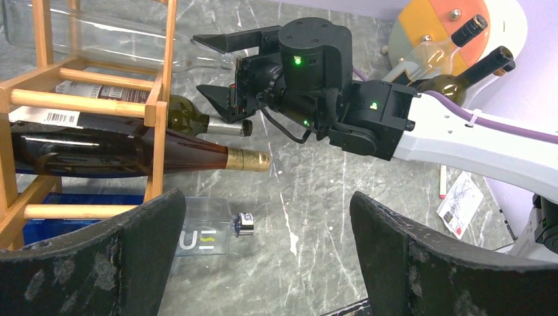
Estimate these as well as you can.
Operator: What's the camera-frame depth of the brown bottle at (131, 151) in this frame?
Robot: 303 mm
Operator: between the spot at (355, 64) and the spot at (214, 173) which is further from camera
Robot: the spot at (355, 64)
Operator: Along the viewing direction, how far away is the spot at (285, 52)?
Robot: 273 mm
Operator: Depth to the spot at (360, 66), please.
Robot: 741 mm
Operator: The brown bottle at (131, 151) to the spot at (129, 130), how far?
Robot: 23 mm
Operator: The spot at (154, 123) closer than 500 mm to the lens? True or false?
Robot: true
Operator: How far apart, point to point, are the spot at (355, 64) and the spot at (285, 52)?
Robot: 521 mm
